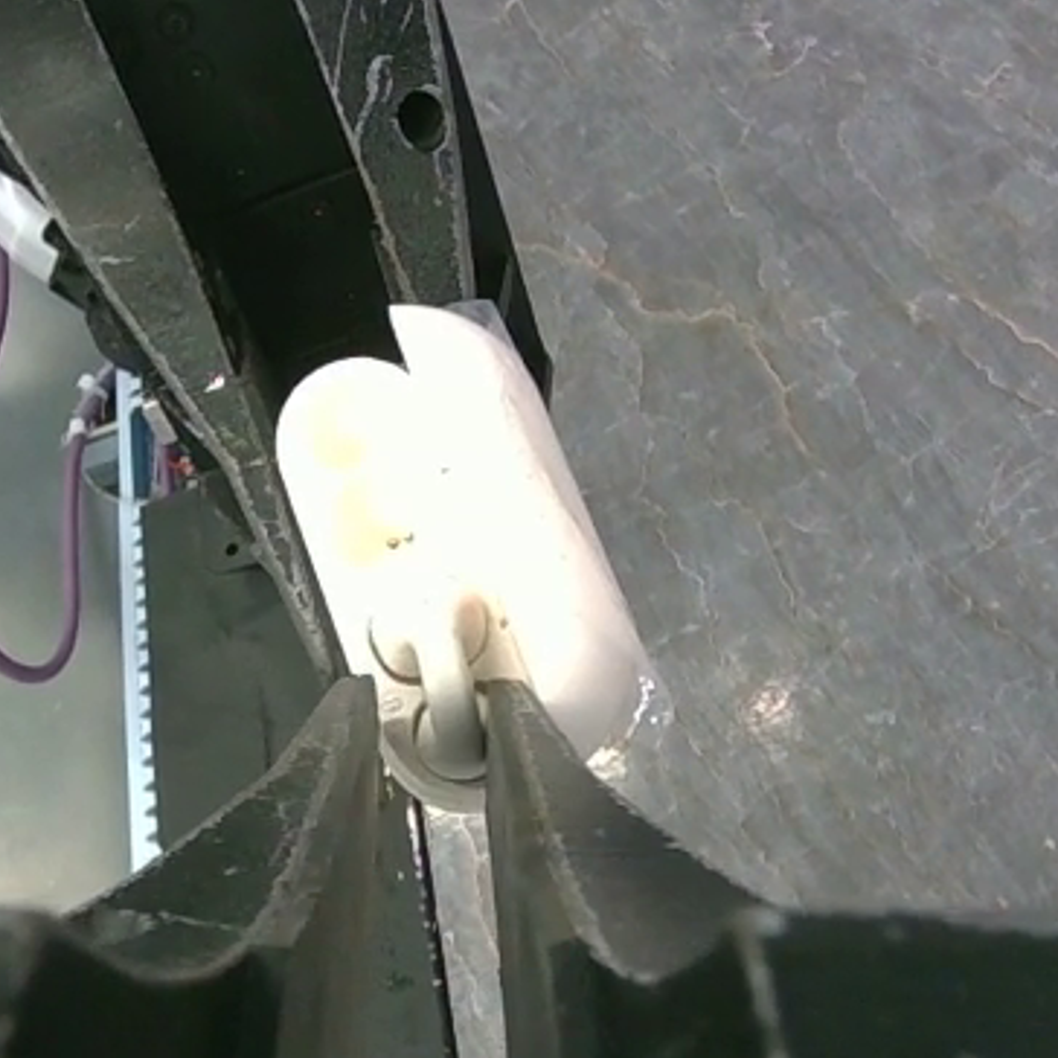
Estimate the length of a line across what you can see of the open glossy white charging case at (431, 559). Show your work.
Real span ≈ 3.8 cm
Endpoints: (331, 600), (582, 499)
Apparent span = sqrt((582 - 331)^2 + (600 - 499)^2) = 271 px
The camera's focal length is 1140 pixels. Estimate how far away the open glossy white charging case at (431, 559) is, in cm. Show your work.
Depth = focal length * real span / apparent span = 1140 * 3.8 / 271 = 16.0 cm
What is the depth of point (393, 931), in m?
0.44
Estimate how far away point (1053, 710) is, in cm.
39.6
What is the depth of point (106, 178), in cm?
17.3
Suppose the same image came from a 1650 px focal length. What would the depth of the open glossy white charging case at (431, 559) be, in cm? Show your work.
Depth = focal length * real span / apparent span = 1650 * 3.8 / 271 = 23.1 cm
